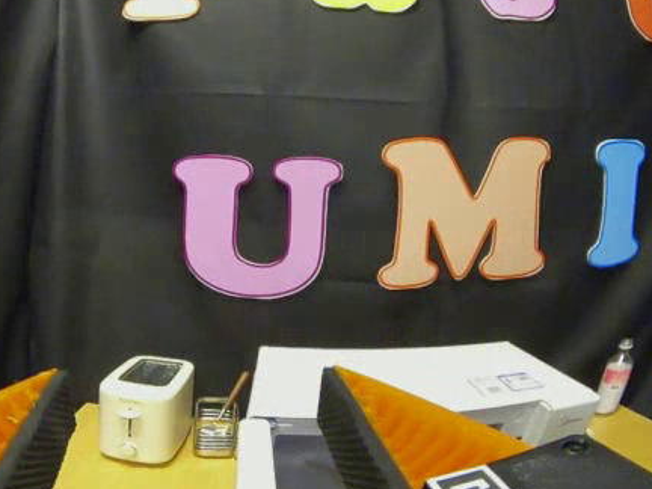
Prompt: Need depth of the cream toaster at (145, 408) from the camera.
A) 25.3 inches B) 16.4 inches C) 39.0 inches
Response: A

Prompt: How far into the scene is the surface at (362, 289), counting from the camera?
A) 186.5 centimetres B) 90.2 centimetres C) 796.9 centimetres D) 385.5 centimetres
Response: B

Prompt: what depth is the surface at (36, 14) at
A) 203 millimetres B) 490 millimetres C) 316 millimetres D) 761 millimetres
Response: D

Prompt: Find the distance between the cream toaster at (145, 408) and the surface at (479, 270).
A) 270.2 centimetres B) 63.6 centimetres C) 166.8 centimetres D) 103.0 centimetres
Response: B

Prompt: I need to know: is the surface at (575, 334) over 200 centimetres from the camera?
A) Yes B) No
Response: B

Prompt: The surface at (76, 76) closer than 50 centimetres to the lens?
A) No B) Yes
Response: A

